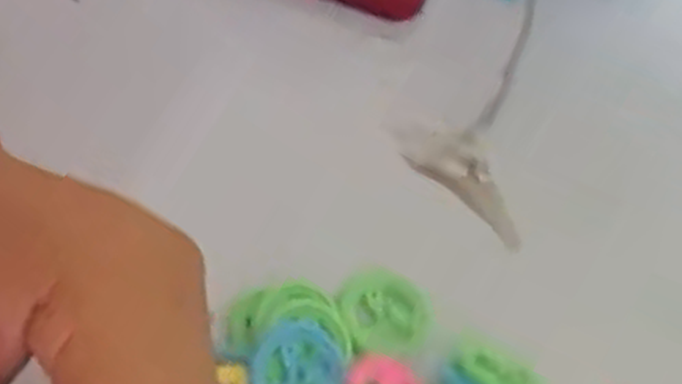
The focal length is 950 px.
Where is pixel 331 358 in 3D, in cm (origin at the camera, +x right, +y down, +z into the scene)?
(-0.4, 4.9, 28.9)

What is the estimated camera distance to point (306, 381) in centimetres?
28.2

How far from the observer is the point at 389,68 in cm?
38.7

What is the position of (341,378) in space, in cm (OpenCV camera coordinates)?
(-0.1, 5.4, 28.5)

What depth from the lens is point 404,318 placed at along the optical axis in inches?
12.35

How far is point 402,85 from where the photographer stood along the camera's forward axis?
388 millimetres

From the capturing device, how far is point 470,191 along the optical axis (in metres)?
0.351

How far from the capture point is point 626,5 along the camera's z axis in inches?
15.94

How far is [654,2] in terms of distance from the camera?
1.314 feet

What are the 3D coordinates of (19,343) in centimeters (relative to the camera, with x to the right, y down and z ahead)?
(-6.5, 3.1, 18.9)

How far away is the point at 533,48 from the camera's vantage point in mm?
416

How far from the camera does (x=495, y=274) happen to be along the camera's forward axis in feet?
1.335
